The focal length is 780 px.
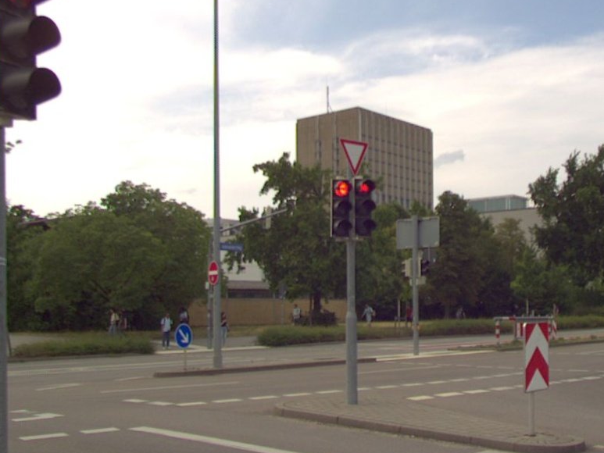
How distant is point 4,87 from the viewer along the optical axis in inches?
168

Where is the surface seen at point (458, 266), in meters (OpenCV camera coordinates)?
(13.32, 3.30, 65.35)

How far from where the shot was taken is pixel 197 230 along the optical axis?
39.9 meters

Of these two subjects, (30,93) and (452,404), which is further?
(452,404)

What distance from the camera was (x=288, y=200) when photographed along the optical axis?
52464 millimetres

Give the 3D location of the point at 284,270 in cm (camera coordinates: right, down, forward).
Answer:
(-121, 310, 5543)

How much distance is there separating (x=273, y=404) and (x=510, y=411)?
3.61 meters

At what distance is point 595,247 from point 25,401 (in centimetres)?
7241

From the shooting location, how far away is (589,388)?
545 inches

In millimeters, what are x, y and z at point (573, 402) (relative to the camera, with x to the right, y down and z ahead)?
(4373, 2759, 12142)

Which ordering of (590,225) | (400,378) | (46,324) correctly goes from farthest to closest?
(590,225), (46,324), (400,378)

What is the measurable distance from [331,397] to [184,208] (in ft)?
105

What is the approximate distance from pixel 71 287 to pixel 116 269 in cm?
269

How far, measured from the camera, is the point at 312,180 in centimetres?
5192

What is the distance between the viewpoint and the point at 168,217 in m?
39.8

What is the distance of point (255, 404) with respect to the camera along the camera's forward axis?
12070 mm

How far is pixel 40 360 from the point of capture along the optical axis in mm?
30719

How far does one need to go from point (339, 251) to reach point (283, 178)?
6273 mm

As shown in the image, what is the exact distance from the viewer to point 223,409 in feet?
37.1

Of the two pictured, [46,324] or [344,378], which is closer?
[344,378]

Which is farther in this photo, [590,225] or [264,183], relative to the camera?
[590,225]

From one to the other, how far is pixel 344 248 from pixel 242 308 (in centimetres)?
1535

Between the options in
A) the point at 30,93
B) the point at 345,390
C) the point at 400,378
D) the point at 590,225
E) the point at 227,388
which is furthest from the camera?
the point at 590,225
